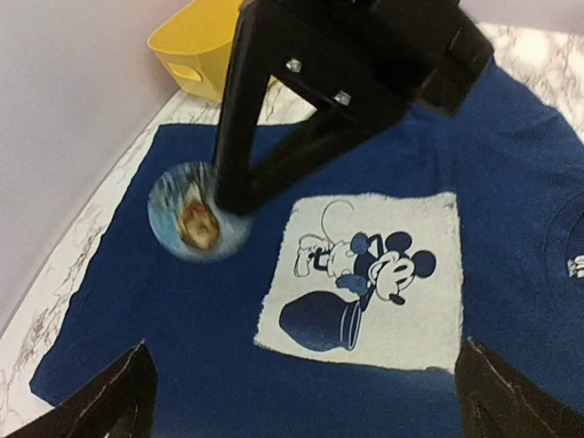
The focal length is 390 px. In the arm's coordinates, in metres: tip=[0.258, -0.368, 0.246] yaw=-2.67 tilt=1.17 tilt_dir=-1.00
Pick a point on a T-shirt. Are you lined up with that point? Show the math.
T-shirt: at (469, 225)
Where the gripper would land if lowered vertically: (378, 423)
Error right in the image ≈ 0.107 m
Error up in the image ≈ 0.169 m
Image right, in the arm's axes = (cos(yaw), sin(yaw)) = (cos(-2.67), sin(-2.67)) = (-0.891, -0.454)
Image up, in the arm's axes = (-sin(yaw), cos(yaw)) = (0.454, -0.891)
Move = error right × image right + error up × image up = 0.107 × (-0.891, -0.454) + 0.169 × (0.454, -0.891) = (-0.019, -0.199) m
Target = tip + move = (0.258, -0.368) + (-0.019, -0.199) = (0.239, -0.567) m
Distance to move = √((-0.019)² + (-0.199)²) = 0.200 m
Lined up (within 0.02 m)? 0.200 ≥ 0.02, so no
